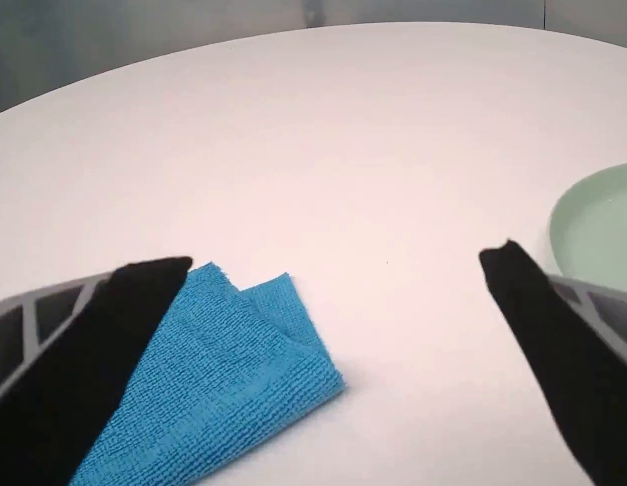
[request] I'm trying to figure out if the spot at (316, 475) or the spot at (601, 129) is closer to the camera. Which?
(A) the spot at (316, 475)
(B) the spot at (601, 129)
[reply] (A) the spot at (316, 475)
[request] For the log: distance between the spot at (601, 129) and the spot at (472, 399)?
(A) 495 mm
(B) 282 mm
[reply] (B) 282 mm
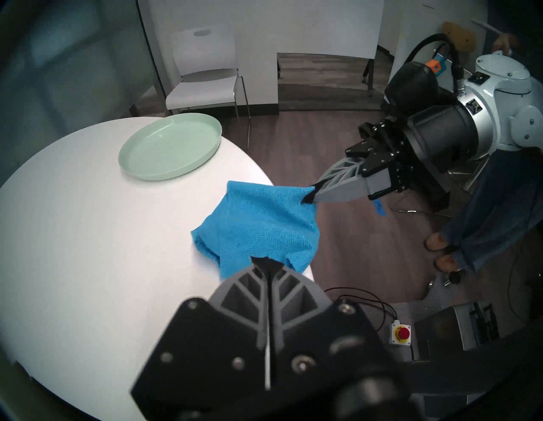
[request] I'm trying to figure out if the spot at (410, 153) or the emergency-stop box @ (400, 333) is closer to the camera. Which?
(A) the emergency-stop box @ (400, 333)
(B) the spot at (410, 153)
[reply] (B) the spot at (410, 153)
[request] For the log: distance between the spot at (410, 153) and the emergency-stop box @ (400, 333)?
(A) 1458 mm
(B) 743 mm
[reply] (B) 743 mm
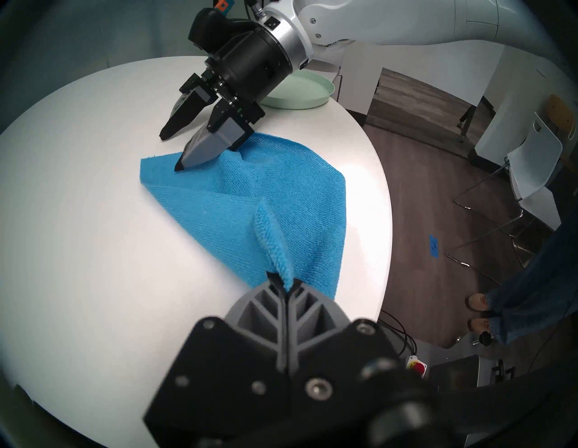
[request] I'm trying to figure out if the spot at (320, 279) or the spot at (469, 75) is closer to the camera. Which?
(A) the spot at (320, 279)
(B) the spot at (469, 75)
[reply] (A) the spot at (320, 279)
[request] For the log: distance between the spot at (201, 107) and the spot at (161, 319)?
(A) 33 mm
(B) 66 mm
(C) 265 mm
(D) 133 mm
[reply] (C) 265 mm
